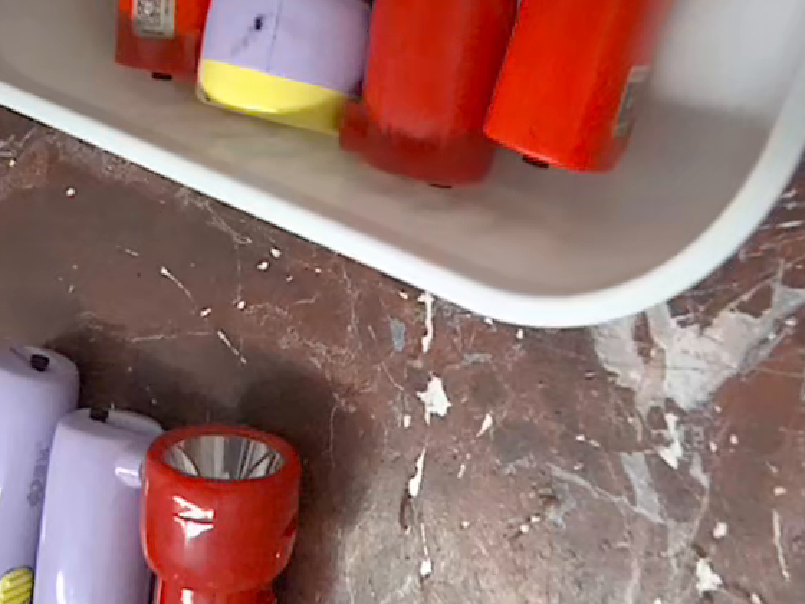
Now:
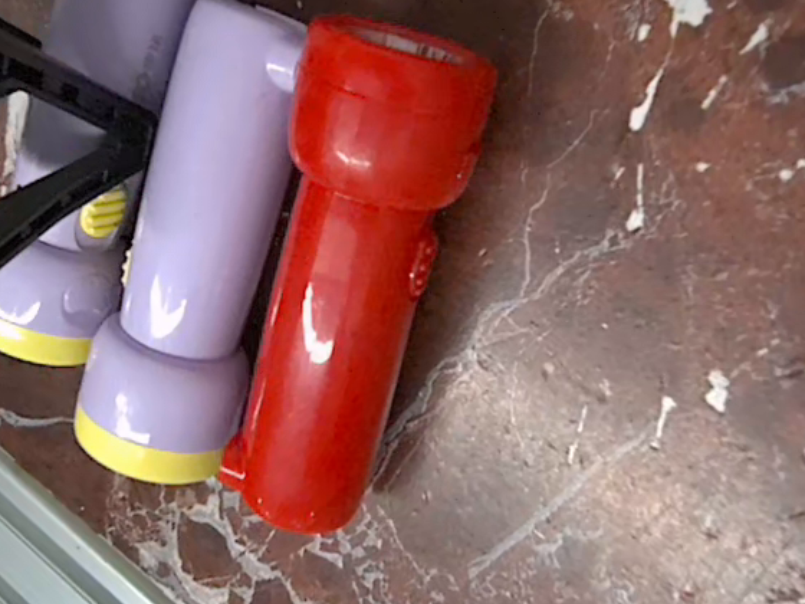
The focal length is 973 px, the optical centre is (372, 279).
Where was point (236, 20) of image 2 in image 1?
[86, 439]
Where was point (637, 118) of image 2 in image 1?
[414, 487]
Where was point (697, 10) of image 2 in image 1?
[441, 404]
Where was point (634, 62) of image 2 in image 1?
[404, 444]
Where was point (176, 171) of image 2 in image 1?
[60, 560]
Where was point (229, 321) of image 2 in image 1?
out of view
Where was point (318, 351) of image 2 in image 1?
out of view
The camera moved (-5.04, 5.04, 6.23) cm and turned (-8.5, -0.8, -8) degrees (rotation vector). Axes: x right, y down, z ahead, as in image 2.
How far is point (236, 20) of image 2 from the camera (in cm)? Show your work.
Same point in image 1: (86, 439)
Lens distortion: small, but non-square pixels can throw off triangulation
Estimated depth ≈ 24.3 cm
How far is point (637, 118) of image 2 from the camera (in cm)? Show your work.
Same point in image 1: (414, 487)
Lens distortion: small, but non-square pixels can throw off triangulation
Estimated depth ≈ 22.5 cm
